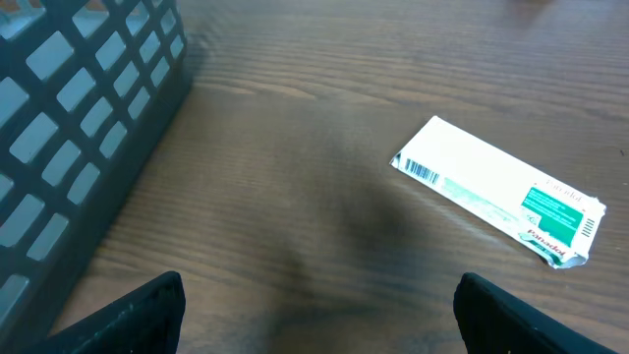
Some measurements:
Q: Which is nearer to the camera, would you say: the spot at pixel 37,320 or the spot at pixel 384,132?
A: the spot at pixel 37,320
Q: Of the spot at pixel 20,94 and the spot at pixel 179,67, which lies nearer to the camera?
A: the spot at pixel 20,94
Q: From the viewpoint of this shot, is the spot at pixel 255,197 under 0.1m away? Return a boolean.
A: false
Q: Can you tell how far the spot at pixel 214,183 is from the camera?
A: 0.251m
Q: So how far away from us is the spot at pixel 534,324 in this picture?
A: 0.064m
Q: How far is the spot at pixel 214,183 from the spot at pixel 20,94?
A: 0.127m
